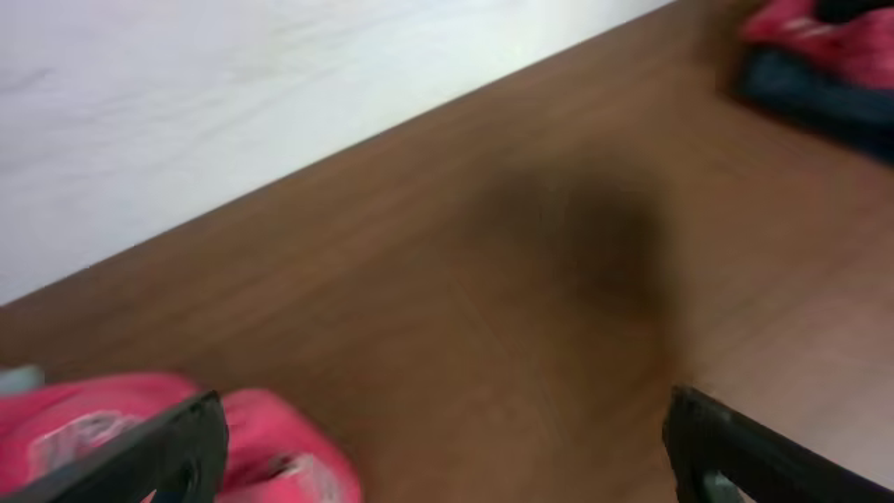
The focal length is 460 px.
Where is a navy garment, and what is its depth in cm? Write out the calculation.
Pixel: (845, 111)
Edges: (812, 128), (833, 77)
Span in the image = √((833 − 812)² + (128 − 77)²) = 55 px
Real span ≈ 5.7 cm
Distance from the camera = focal length × real span / span in the image = 460 × 5.7 / 55 = 47.7 cm
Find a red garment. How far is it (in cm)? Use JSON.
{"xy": [848, 48], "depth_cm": 48.4}
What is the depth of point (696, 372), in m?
0.35
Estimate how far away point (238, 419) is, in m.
0.29
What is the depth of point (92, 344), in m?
0.37
